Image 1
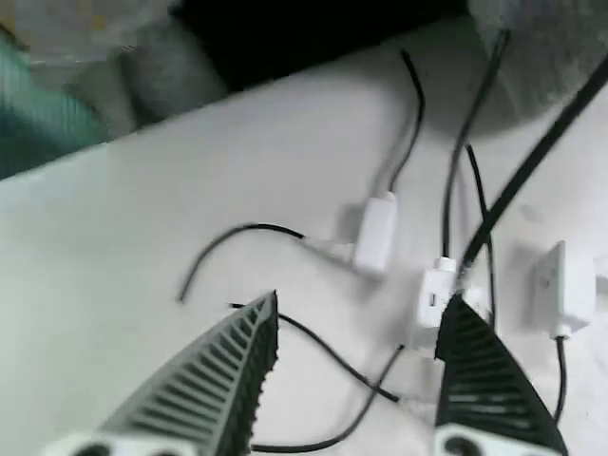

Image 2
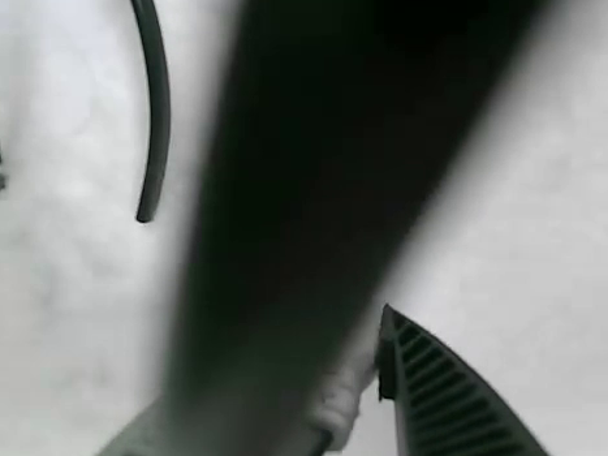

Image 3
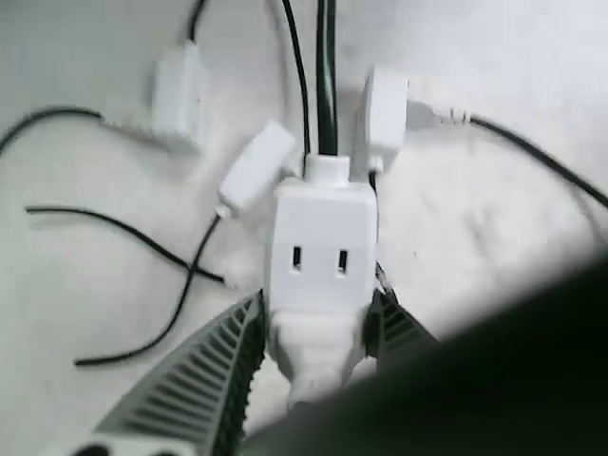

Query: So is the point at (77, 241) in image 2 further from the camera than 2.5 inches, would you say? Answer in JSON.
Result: {"answer": true}
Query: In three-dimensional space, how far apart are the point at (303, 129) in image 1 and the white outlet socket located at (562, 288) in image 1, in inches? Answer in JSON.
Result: {"answer_in": 7.7}
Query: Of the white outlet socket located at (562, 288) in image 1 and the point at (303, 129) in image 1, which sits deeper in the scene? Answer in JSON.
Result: {"answer": "point at (303, 129) in image 1"}
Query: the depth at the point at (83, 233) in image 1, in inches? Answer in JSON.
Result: {"answer_in": 12.7}
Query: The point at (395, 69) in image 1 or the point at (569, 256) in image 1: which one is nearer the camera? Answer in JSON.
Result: {"answer": "point at (569, 256) in image 1"}
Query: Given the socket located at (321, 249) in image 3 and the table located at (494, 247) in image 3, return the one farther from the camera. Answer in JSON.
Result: {"answer": "table"}
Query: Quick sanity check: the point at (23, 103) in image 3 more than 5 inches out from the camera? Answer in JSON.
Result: {"answer": true}
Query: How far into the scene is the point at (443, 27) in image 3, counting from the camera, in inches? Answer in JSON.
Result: {"answer_in": 8.8}
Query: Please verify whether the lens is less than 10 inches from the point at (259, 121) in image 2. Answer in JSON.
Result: {"answer": true}
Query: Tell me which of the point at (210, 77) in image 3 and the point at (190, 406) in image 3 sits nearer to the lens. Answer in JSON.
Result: {"answer": "point at (190, 406) in image 3"}
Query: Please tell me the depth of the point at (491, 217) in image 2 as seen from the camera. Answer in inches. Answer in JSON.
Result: {"answer_in": 5.3}
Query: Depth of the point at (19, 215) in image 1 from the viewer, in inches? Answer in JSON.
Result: {"answer_in": 13.3}
